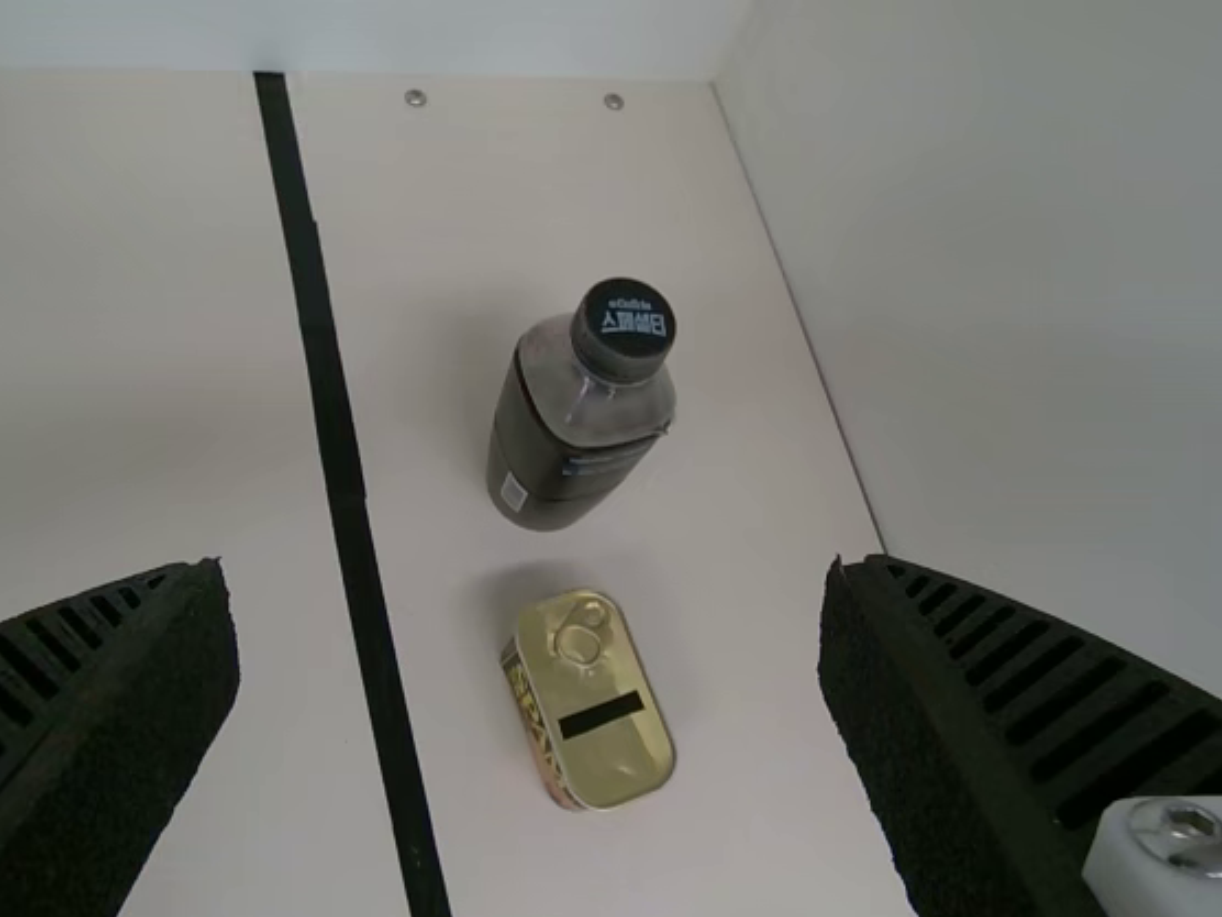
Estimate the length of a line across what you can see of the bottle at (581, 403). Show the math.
Actual size ≈ 7.5 cm
Edge pixels: (518, 340), (638, 460)
Size in the image = √((638 − 518)² + (460 − 340)²) = 170 px
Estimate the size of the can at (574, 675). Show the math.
Actual size ≈ 9.9 cm
Edge pixels: (546, 602), (624, 803)
Size in the image = √((624 − 546)² + (803 − 602)²) = 216 px
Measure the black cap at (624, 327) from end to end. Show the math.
Actual size ≈ 4.2 cm
Edge pixels: (600, 376), (645, 286)
Size in the image = √((645 − 600)² + (376 − 286)²) = 101 px
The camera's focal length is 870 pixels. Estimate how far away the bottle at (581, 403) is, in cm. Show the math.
Depth = focal length × actual size ÷ size in the image = 870 × 7.5 ÷ 170 = 38.4 cm
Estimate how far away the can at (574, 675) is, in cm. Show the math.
Depth = focal length × actual size ÷ size in the image = 870 × 9.9 ÷ 216 = 39.9 cm
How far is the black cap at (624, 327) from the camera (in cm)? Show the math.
Depth = focal length × actual size ÷ size in the image = 870 × 4.2 ÷ 101 = 36.2 cm
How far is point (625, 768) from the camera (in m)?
0.40
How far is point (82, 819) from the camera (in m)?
0.08
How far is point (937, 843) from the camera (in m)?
0.08
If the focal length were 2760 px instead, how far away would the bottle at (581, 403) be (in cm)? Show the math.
Depth = focal length × actual size ÷ size in the image = 2760 × 7.5 ÷ 170 = 121.8 cm
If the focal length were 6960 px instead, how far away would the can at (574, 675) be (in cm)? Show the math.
Depth = focal length × actual size ÷ size in the image = 6960 × 9.9 ÷ 216 = 319.0 cm
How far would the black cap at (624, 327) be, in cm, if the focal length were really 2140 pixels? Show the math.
Depth = focal length × actual size ÷ size in the image = 2140 × 4.2 ÷ 101 = 89.0 cm
